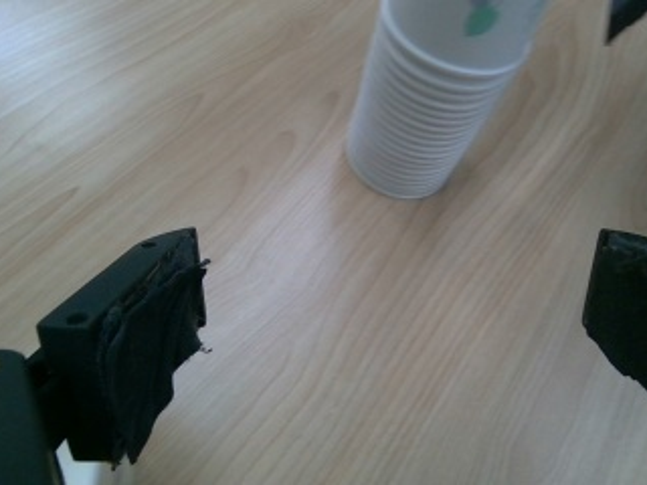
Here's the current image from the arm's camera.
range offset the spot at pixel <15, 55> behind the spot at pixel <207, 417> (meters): 0.086
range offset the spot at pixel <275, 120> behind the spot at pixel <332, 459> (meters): 0.088
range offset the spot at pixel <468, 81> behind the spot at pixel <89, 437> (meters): 0.122
